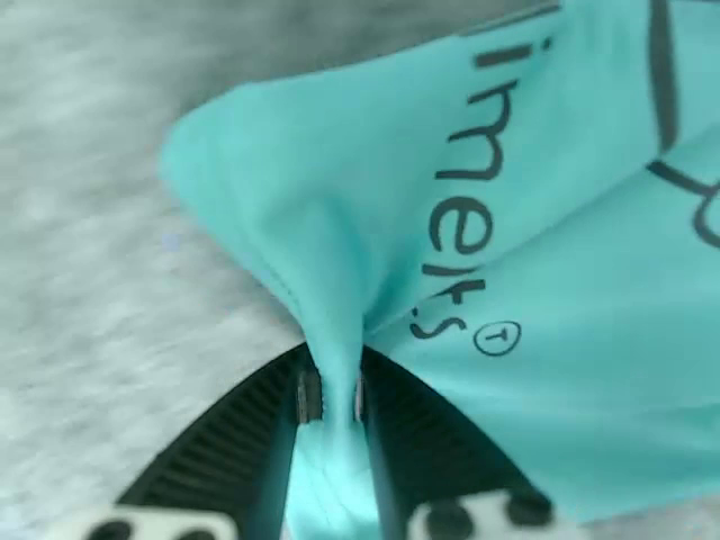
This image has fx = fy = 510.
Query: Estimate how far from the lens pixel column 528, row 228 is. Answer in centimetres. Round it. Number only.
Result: 10
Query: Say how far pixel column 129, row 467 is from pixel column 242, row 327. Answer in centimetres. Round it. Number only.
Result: 6
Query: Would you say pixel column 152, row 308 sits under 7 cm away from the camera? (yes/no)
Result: no
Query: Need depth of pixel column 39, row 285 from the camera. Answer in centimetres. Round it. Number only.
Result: 11
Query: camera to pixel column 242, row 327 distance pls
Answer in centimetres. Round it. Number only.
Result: 12
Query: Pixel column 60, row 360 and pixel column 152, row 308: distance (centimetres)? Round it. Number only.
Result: 3
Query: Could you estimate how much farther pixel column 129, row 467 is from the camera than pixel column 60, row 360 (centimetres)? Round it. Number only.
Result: 2
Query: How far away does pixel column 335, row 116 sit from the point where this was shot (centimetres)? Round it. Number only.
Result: 9
